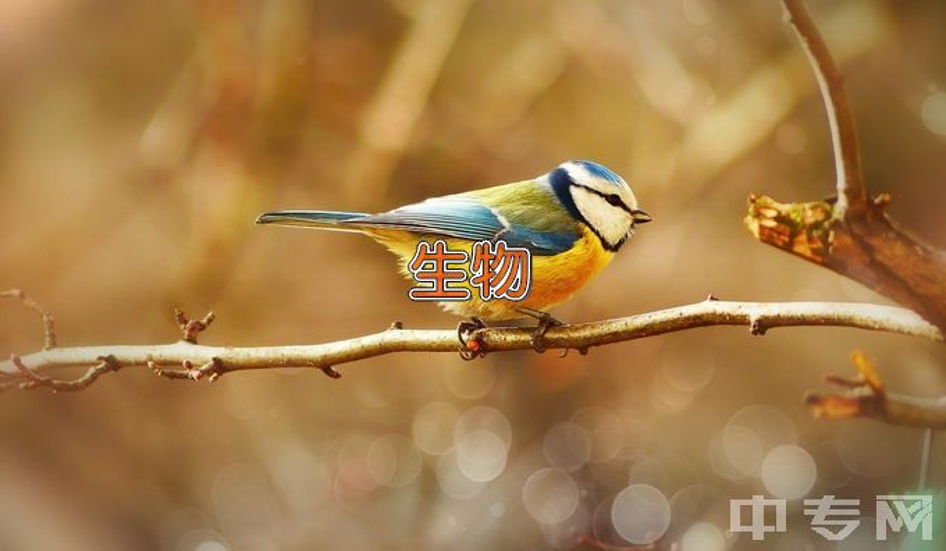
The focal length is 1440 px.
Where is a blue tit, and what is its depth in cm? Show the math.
Location: (518, 219)
Edge pixels: (259, 221), (648, 219)
Apparent size = sqrt((648 - 259)**2 + (221 - 219)**2) = 389 px
True size ~ 11.5 cm
Distance from the camera = focal length * true size / apparent size = 1440 * 11.5 / 389 = 42.6 cm
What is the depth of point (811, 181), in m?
0.527
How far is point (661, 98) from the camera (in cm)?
56.4
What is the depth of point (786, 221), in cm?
36.0
